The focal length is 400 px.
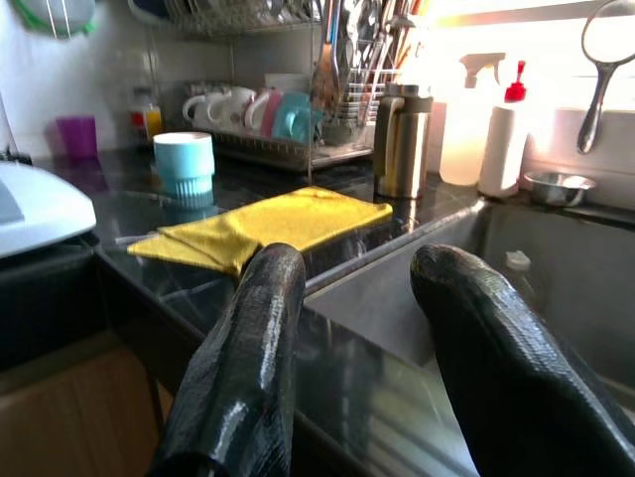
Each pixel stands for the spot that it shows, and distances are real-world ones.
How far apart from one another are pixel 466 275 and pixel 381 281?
0.321m

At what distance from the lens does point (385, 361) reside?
227 millimetres

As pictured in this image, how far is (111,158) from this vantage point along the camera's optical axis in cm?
78.0

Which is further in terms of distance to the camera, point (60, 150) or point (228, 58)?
point (228, 58)

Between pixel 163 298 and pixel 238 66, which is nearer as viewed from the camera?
pixel 163 298

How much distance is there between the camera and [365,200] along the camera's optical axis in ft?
1.775

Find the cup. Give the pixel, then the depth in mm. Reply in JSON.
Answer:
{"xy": [185, 163], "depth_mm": 532}

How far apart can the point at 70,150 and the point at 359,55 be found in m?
0.609

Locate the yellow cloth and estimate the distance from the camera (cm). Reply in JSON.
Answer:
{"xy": [269, 227], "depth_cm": 42.6}

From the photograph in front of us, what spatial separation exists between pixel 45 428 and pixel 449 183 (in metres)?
0.601

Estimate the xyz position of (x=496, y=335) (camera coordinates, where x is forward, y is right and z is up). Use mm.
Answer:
(63, 29, -16)

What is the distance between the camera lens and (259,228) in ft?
1.381

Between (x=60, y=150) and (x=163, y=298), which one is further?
(x=60, y=150)

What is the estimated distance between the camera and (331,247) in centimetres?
39.3

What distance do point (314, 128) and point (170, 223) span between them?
0.914 feet

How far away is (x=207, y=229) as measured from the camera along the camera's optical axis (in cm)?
41.6

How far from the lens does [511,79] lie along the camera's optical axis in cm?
54.5

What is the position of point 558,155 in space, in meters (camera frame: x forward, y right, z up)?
(0.552, 0.341, 0.108)

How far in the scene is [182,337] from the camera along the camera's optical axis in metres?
0.266

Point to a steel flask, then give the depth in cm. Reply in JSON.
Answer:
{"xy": [401, 140], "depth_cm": 52.1}
